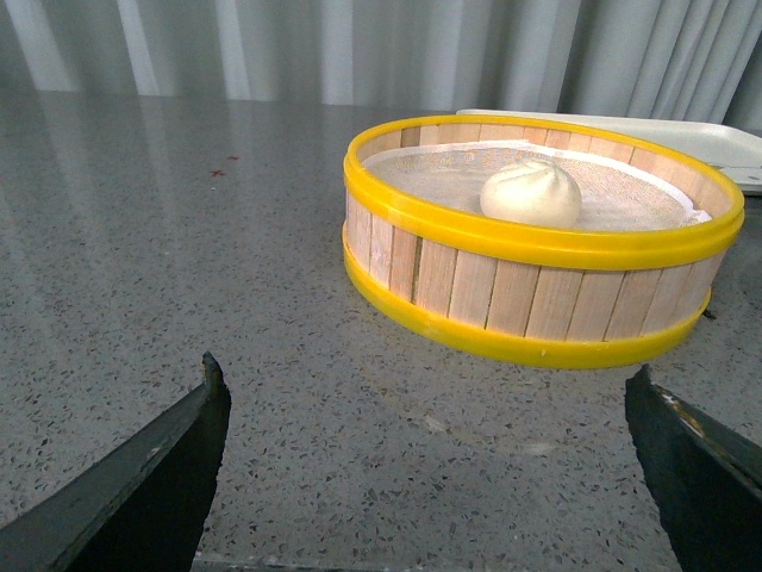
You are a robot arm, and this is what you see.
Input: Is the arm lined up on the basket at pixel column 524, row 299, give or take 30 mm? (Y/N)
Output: N
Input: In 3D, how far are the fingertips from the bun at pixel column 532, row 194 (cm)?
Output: approximately 19.4 cm
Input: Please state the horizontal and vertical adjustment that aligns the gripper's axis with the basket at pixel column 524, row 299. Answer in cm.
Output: 5.3 cm to the right; 3.5 cm down
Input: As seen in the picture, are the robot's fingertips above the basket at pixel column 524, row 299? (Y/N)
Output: N
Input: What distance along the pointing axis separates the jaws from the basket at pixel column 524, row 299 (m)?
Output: approximately 0.097 m
